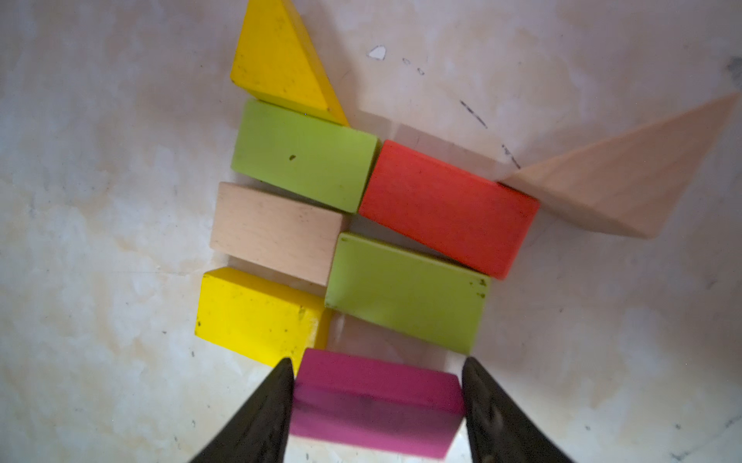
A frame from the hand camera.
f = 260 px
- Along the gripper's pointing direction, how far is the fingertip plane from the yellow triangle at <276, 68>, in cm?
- roughly 5 centimeters
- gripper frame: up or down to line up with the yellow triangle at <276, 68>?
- up
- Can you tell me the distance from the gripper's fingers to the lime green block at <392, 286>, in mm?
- roughly 31 millimeters
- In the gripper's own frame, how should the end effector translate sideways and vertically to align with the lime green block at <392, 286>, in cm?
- 1 centimeter right, then 2 centimeters up
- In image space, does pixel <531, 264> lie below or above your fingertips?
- above
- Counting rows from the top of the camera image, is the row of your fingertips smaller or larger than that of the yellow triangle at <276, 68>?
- larger
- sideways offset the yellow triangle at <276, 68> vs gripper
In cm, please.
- 4 centimeters left
